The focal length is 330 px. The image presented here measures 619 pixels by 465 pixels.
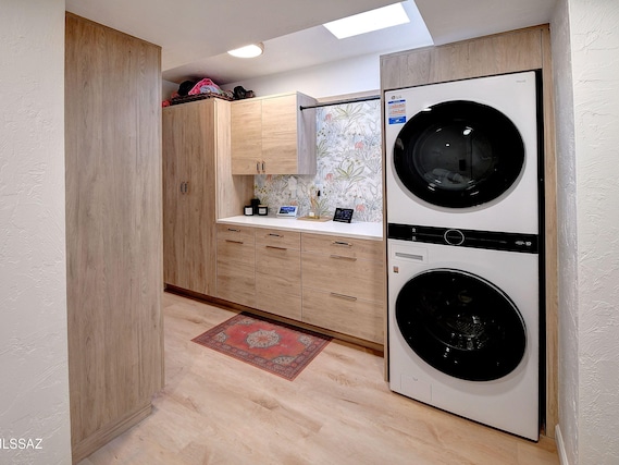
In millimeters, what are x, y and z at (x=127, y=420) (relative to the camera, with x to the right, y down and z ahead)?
(-992, 1026, 1761)

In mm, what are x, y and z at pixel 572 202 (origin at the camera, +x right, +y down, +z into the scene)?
(1026, -119, 1337)

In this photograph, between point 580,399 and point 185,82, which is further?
point 185,82

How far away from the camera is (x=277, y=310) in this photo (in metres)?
3.04

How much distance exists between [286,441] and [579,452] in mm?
1246

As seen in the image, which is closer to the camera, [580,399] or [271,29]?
[580,399]

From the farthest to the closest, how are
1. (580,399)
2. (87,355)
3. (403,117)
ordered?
1. (403,117)
2. (87,355)
3. (580,399)

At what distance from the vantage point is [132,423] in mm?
1785

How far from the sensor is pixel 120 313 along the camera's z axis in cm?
170

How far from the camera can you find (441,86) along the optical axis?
1820mm

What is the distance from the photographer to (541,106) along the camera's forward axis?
1.65m

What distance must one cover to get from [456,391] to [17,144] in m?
2.31

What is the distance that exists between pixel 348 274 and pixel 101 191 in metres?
1.79

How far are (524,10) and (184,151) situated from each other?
3.02 metres

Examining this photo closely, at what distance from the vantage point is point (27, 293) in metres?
1.11

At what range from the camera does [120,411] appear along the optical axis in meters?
1.71

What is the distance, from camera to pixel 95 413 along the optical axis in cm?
160

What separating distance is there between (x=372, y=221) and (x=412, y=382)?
59.9 inches

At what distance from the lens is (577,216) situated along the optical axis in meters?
1.28

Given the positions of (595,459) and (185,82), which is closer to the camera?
(595,459)

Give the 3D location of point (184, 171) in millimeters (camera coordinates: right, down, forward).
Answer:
(-1351, -656, 3502)

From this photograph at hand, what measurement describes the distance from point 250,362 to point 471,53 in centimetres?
239

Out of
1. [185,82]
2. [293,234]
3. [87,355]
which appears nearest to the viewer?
[87,355]
